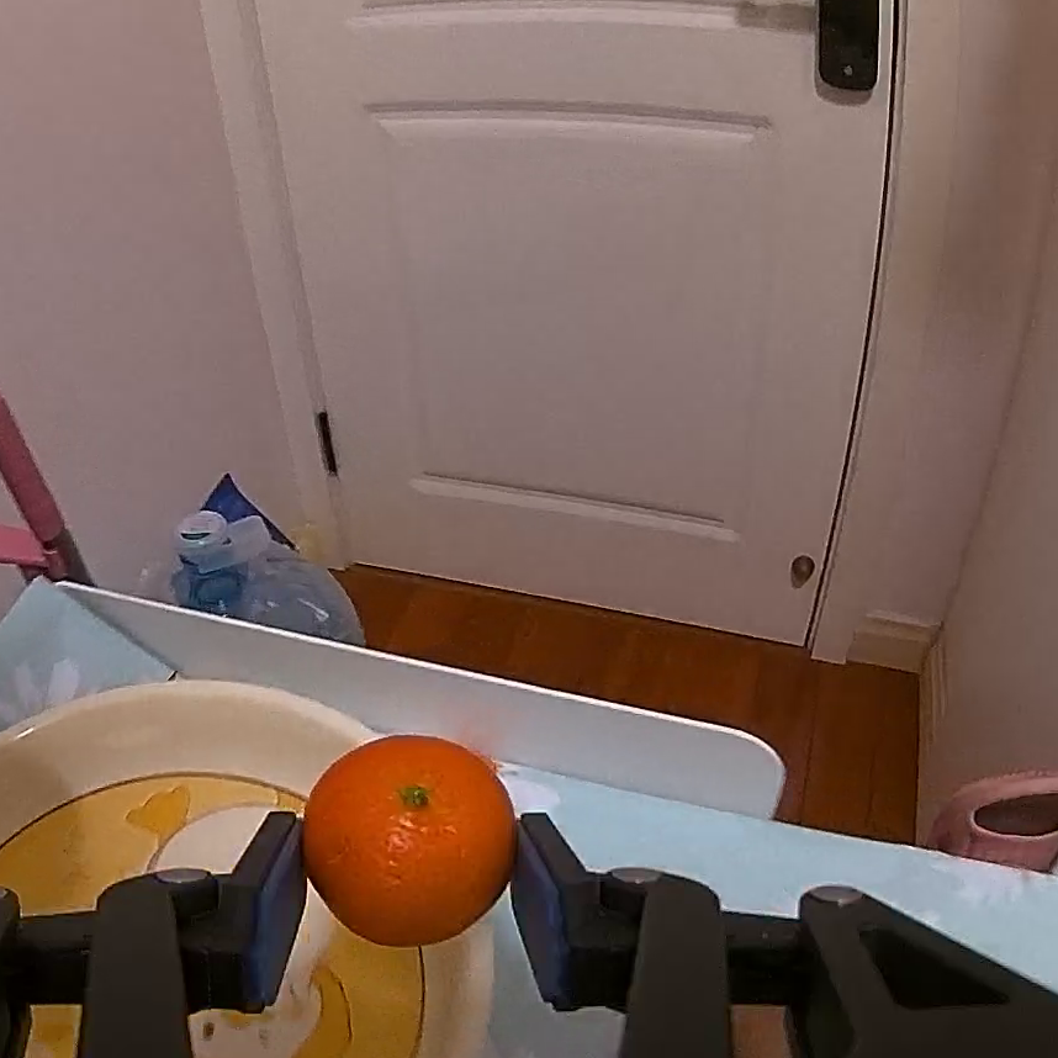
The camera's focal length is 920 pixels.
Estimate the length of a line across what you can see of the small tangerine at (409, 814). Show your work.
Real size ≈ 3.2 cm
Endpoints: (409, 735), (409, 947)
Size in the image = 947 - 735 = 212 px
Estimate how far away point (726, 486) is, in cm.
118.6
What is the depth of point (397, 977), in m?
0.246
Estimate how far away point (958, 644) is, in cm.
105.2
